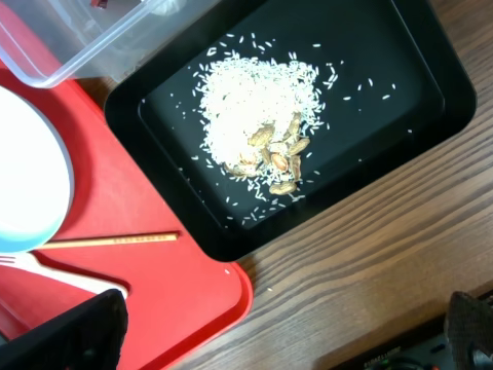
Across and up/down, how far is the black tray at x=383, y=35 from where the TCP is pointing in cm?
That's 8.2 centimeters to the right and 6.9 centimeters up.
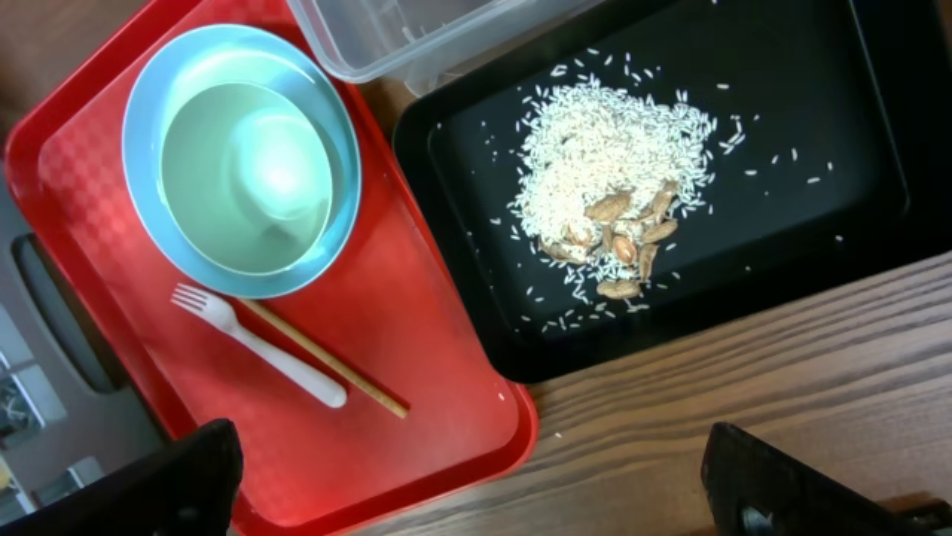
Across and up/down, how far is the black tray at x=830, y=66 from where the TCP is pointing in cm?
That's 19.8 centimeters to the right and 6.2 centimeters up.
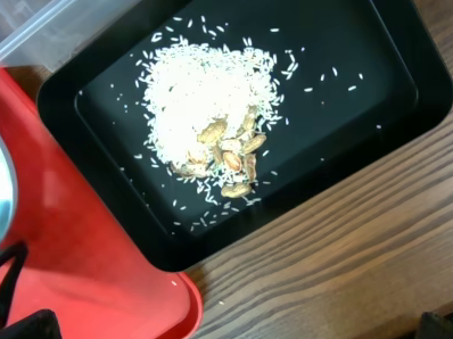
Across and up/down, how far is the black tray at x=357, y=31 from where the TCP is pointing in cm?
That's 9.1 centimeters to the right and 6.8 centimeters up.
